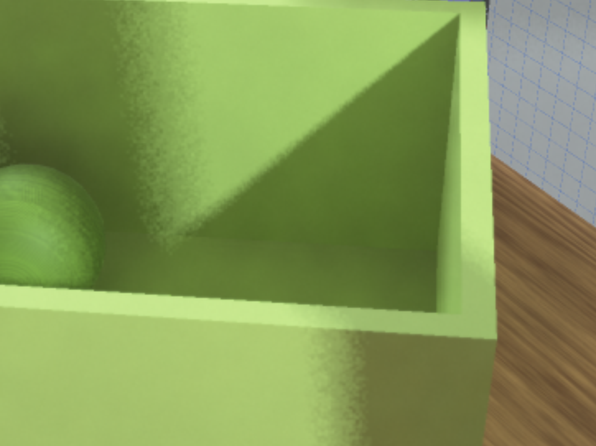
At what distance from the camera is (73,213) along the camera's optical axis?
0.56m

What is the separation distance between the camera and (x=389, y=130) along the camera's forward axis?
591 millimetres

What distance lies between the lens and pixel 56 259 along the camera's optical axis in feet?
1.80

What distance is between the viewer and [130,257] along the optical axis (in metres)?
0.62

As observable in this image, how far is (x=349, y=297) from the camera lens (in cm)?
60.1

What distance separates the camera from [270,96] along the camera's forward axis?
586 millimetres

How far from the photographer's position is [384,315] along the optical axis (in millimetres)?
412

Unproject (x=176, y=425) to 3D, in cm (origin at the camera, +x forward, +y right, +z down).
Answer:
(43.6, -3.8, 6.3)

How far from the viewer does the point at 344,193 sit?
61.2cm

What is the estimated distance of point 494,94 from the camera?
941mm
